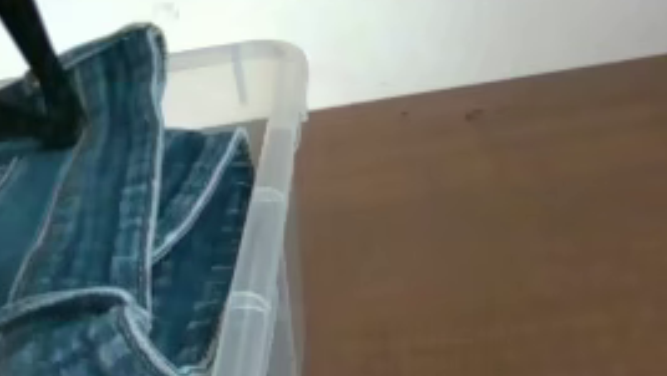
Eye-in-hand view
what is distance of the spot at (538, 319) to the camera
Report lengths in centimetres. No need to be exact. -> 39 cm
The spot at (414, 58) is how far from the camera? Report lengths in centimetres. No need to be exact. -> 63 cm
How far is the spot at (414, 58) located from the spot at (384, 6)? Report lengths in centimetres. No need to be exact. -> 5 cm
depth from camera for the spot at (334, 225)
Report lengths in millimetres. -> 487 mm
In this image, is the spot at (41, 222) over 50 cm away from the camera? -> no
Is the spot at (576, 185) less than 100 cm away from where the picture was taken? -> yes
